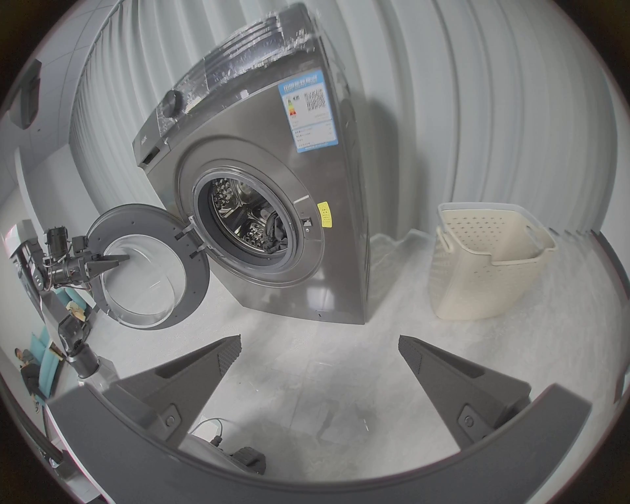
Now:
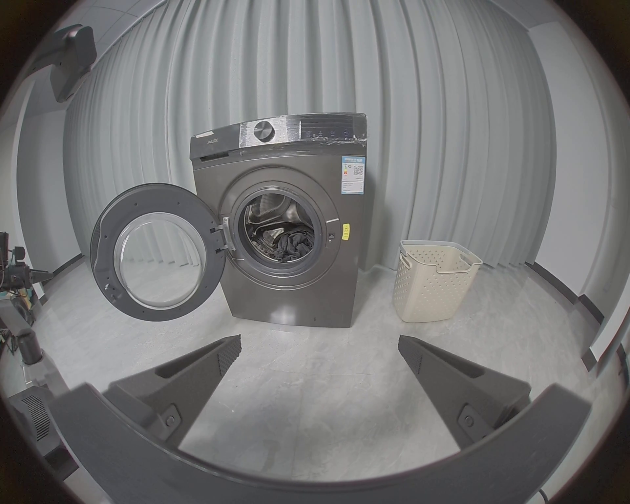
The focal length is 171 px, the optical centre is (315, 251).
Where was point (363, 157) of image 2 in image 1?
[318, 72]
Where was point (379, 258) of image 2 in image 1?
[415, 222]
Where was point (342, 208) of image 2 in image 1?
[306, 177]
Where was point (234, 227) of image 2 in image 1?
[201, 225]
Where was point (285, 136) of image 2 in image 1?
[195, 97]
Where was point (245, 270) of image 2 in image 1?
[233, 267]
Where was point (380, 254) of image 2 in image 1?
[417, 217]
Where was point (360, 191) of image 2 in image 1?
[331, 139]
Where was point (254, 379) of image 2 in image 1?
[256, 377]
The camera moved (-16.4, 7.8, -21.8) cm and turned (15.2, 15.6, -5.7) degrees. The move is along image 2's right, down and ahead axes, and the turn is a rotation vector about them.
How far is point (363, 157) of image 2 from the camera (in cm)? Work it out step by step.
Match in image 1: (318, 72)
Lens distortion: too large to triangulate
Depth ~ 43.8 cm
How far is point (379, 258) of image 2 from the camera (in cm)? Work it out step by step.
Match in image 1: (415, 222)
Lens distortion: too large to triangulate
Depth ~ 122.5 cm
